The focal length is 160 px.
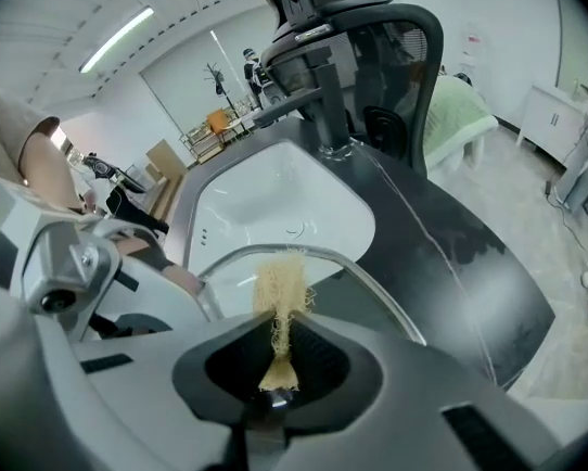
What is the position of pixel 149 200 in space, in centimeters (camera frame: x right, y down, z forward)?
(-347.6, -83.7, 307.8)

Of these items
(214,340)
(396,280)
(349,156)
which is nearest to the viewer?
(214,340)

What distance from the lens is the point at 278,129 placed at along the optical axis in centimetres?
51.4

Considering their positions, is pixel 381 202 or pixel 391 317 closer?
pixel 391 317

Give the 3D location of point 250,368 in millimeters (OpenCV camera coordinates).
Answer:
(-24, 76, 77)

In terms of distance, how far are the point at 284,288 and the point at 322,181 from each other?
0.707ft

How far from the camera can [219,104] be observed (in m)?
2.77

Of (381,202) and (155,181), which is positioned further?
(155,181)

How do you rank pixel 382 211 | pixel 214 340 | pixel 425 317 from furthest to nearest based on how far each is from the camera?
pixel 382 211, pixel 425 317, pixel 214 340

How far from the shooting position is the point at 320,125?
0.26 meters

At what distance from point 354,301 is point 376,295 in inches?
0.82

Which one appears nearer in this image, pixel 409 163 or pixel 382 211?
pixel 382 211

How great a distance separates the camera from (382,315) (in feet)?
0.41

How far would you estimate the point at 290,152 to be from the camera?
408mm

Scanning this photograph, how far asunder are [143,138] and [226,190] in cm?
445.5

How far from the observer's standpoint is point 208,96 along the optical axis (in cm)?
258.2

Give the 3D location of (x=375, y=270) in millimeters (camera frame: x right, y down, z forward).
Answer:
(80, 35, 150)

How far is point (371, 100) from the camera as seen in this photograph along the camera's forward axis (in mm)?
374

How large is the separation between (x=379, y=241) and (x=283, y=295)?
121 millimetres

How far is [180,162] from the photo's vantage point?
320.8 cm

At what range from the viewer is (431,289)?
0.396 feet

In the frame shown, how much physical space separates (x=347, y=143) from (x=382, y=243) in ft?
0.71

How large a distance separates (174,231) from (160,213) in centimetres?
333.3
